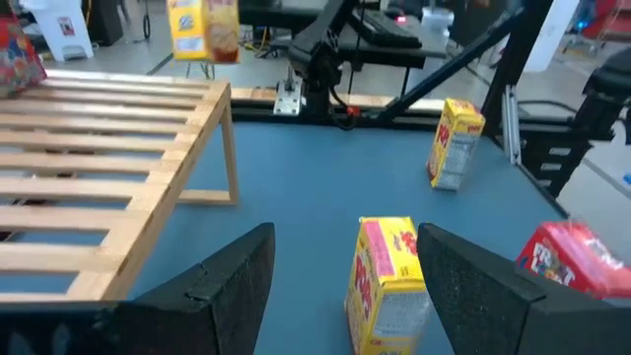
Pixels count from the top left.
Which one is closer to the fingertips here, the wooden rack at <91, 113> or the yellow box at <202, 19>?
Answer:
wooden rack
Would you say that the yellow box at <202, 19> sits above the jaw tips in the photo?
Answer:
yes
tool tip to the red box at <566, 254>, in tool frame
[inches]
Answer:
right: 7.1, down: 3.2, forward: 4.5
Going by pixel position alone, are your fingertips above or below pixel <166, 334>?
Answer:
above
